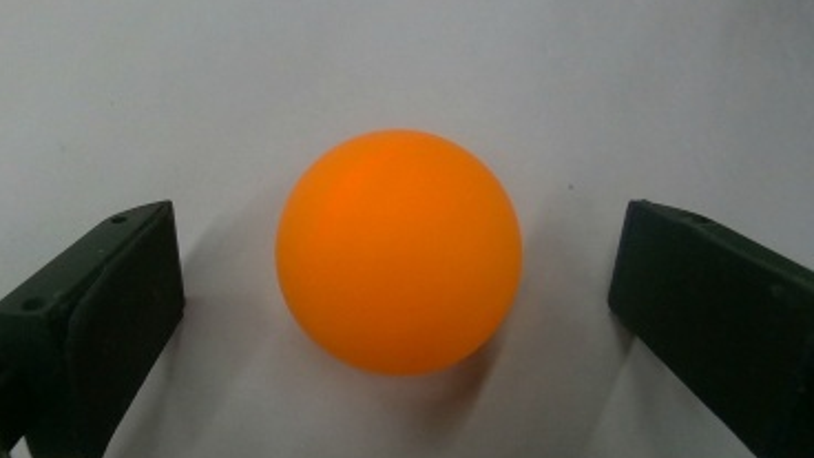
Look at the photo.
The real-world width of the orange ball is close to 3.7 cm.
